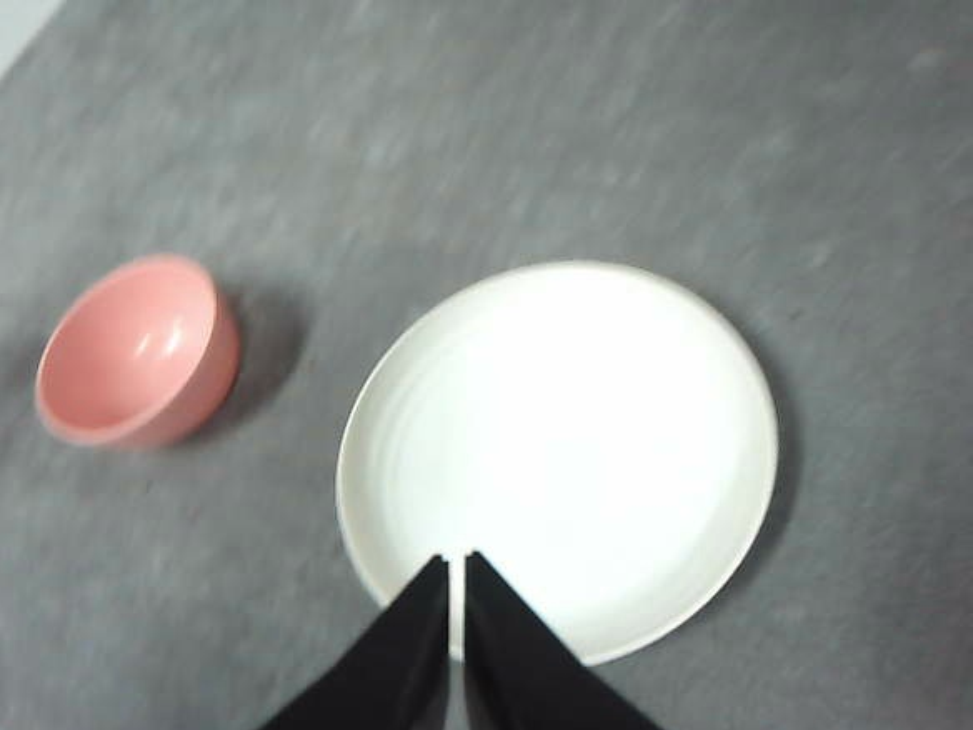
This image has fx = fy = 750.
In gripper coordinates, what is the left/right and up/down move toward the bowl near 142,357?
Left 199mm / down 78mm

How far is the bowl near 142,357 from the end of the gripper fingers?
Around 414mm

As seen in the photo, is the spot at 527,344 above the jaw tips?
Yes

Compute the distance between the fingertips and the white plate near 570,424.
Around 251mm

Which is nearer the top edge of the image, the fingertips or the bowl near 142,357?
The bowl near 142,357

